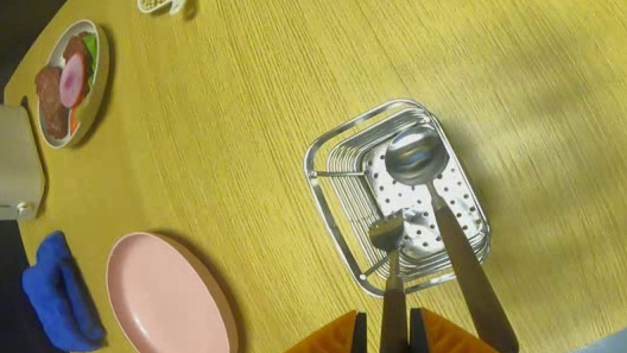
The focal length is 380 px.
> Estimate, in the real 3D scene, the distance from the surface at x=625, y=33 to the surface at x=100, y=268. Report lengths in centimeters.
66.9
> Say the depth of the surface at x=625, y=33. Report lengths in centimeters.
20.4
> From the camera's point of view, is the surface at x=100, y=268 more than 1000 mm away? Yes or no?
no
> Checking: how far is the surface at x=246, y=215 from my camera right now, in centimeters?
35.2
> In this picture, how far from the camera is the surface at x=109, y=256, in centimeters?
41.2
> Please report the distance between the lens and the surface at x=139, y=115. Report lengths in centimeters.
43.4
